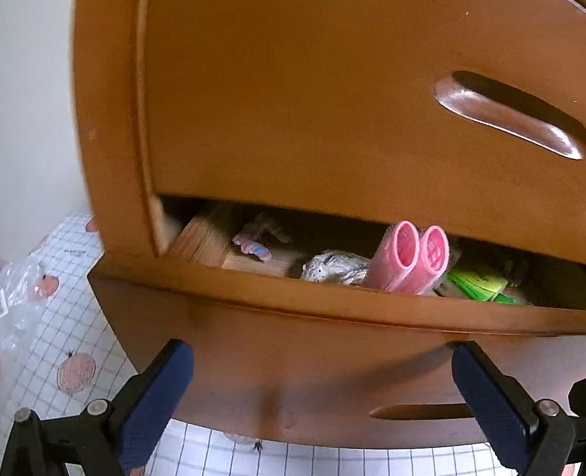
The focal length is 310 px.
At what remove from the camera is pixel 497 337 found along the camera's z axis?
9.9cm

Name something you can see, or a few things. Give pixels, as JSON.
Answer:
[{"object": "pink rollers", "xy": [410, 256]}]

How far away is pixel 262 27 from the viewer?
10.5cm

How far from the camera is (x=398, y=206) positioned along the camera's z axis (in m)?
0.14

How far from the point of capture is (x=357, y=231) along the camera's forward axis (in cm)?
30.2

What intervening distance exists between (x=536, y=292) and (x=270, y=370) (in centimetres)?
30.6

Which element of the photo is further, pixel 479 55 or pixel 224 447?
pixel 224 447

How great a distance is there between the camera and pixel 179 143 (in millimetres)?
141

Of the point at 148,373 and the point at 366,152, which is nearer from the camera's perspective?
the point at 148,373

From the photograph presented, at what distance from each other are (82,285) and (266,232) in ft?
1.30

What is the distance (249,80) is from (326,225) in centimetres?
19.9

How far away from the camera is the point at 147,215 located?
0.16 metres

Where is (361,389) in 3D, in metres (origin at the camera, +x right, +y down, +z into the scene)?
(0.031, 0.072, 0.129)

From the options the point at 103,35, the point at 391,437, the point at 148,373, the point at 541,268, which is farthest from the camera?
the point at 541,268

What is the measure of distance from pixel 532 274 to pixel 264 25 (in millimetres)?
355

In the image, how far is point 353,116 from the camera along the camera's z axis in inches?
4.84

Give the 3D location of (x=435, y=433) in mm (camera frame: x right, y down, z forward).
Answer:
(93, 131, 157)

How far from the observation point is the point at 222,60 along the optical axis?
0.379ft
